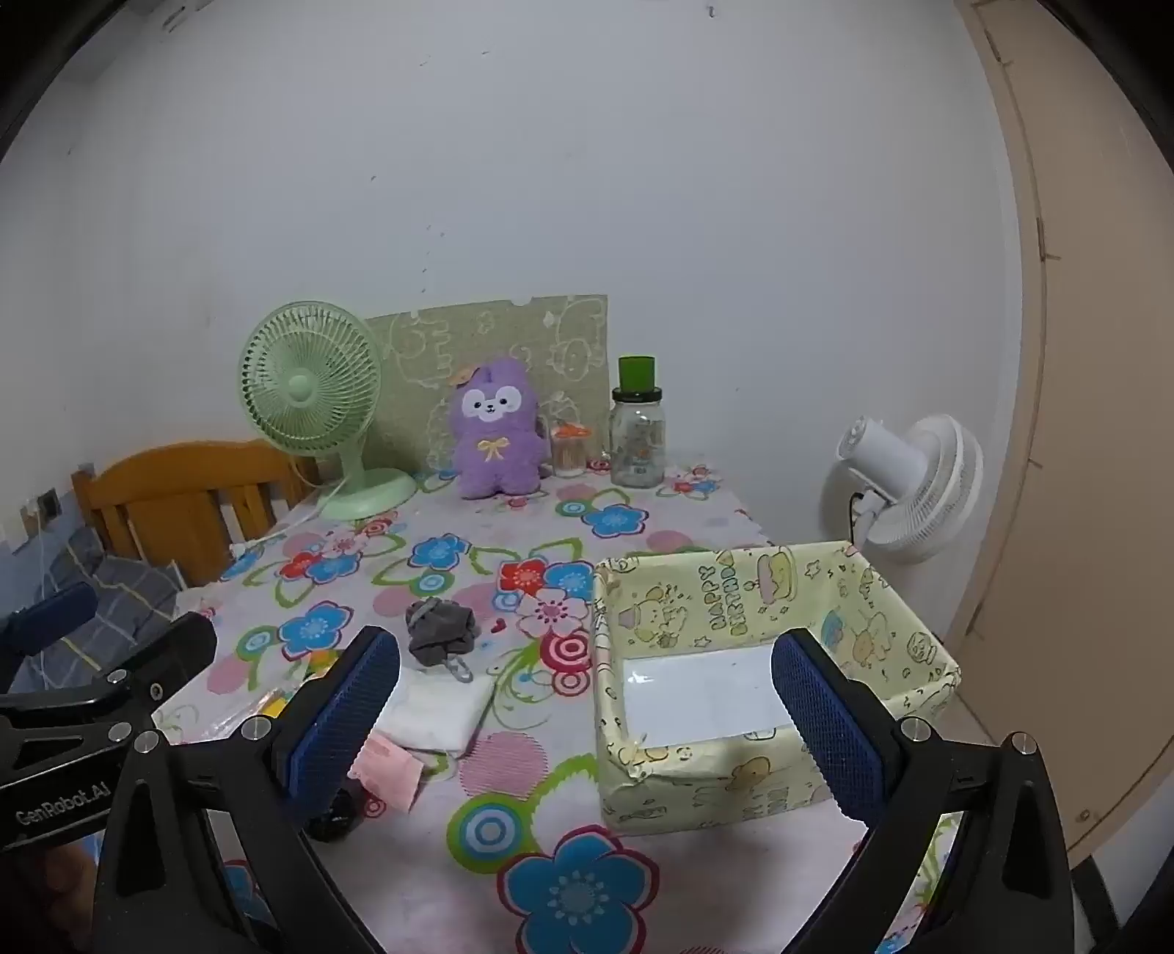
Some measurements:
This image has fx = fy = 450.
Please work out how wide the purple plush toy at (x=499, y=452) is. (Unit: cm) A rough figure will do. 13 cm
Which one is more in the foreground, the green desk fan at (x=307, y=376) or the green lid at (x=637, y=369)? the green desk fan
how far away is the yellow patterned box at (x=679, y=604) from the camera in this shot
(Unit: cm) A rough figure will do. 31 cm
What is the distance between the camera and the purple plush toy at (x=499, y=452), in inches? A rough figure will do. 25 in
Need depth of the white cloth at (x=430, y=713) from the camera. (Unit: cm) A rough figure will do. 27 cm
